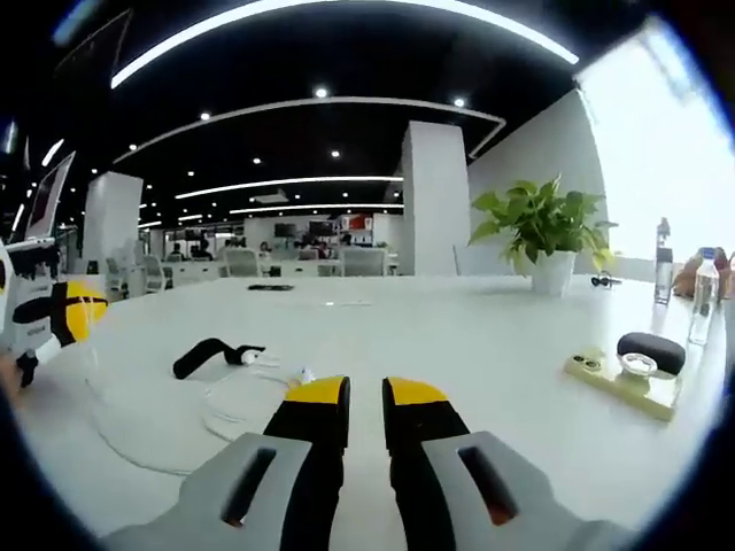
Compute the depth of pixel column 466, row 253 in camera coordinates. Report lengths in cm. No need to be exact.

Approximately 132 centimeters.

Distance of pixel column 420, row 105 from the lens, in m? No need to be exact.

It's 2.33 meters away.

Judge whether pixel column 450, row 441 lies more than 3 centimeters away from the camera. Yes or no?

Yes.

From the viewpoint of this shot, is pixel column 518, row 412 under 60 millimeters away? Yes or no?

No.

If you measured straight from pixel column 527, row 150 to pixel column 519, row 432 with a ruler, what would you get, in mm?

My estimate is 3205 millimeters.

